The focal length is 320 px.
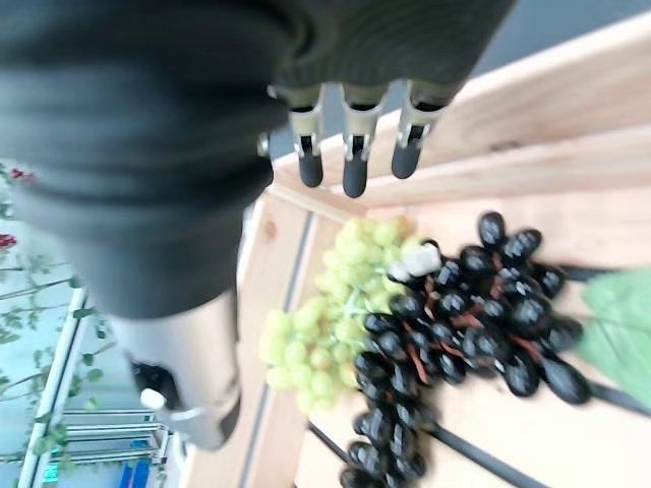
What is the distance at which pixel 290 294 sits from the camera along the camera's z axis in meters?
0.34

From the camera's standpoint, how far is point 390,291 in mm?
284

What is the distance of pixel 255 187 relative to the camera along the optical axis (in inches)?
2.48

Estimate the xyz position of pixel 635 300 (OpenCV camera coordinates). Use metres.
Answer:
(0.176, 0.022, 0.172)

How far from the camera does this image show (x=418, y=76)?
0.263 feet

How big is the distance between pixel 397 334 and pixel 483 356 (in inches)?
2.29

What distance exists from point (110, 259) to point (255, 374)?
287 mm

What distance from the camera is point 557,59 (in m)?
0.13

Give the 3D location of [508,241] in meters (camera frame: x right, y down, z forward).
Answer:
(0.129, -0.012, 0.210)

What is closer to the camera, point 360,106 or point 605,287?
point 360,106

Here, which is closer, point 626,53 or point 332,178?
point 626,53

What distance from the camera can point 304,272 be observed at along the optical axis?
344 millimetres

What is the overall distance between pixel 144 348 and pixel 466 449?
238mm

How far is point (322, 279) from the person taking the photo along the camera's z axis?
34.6 cm

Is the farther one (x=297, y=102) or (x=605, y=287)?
(x=605, y=287)

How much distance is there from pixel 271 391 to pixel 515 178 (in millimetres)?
283

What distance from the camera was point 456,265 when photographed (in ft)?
0.72

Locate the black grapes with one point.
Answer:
(478, 315)
